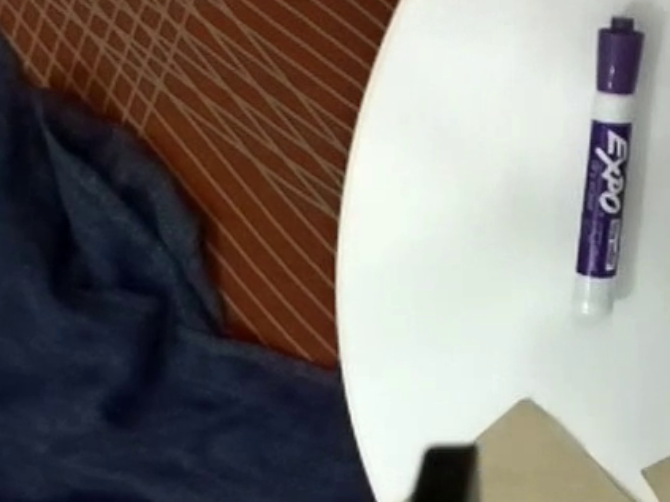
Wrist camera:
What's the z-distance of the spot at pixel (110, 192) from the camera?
Approx. 807 millimeters.

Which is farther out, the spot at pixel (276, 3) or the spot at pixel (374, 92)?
The spot at pixel (276, 3).

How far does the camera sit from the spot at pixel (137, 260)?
Approx. 812 millimeters.

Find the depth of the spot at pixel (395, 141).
Approx. 487 millimeters.

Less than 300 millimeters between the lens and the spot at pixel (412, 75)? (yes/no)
No.

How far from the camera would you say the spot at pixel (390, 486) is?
Approx. 542 millimeters.

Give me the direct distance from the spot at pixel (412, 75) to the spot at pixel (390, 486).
Approx. 192 millimeters.

